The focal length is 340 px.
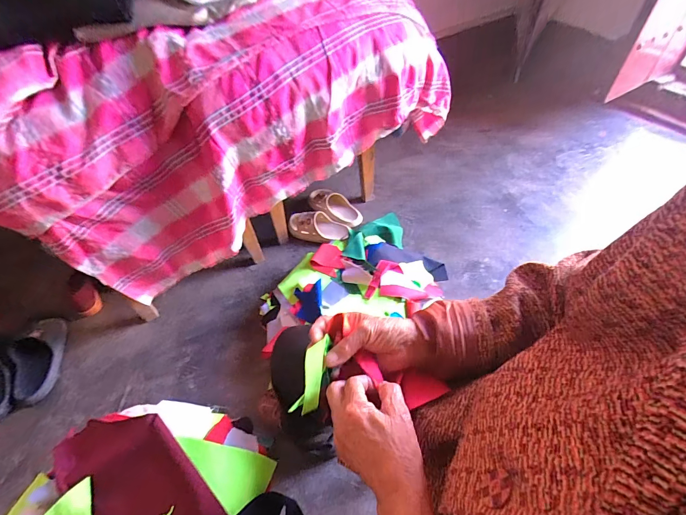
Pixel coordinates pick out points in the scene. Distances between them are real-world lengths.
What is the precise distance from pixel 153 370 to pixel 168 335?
102 millimetres

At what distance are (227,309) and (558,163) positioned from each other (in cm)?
127.4

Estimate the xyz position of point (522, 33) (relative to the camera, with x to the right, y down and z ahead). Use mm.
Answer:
(836, -1042, 1602)

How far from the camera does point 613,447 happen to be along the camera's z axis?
0.600ft

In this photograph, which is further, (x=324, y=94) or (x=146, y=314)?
(x=146, y=314)

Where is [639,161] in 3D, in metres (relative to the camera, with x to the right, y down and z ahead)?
(1.128, -0.365, 1.311)

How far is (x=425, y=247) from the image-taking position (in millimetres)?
1089

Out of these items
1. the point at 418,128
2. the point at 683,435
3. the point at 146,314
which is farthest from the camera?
the point at 418,128

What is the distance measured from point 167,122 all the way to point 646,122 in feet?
5.525

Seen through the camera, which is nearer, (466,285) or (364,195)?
(466,285)

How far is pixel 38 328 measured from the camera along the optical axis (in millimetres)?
916

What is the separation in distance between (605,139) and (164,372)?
1.730 metres

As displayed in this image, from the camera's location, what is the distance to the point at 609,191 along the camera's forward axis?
1.271m

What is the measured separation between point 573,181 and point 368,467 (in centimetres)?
133.7

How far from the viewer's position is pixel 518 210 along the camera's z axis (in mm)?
1160

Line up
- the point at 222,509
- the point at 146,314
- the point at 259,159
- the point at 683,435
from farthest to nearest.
1. the point at 146,314
2. the point at 259,159
3. the point at 222,509
4. the point at 683,435

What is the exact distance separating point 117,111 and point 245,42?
0.907ft

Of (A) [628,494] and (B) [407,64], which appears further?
(B) [407,64]

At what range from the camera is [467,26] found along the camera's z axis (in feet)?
4.787

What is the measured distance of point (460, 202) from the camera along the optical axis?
1.192 m

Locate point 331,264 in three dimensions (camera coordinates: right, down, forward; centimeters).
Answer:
(-3.3, 2.0, 95.0)

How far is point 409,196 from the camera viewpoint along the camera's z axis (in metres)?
1.229

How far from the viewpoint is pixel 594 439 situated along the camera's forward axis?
0.193m
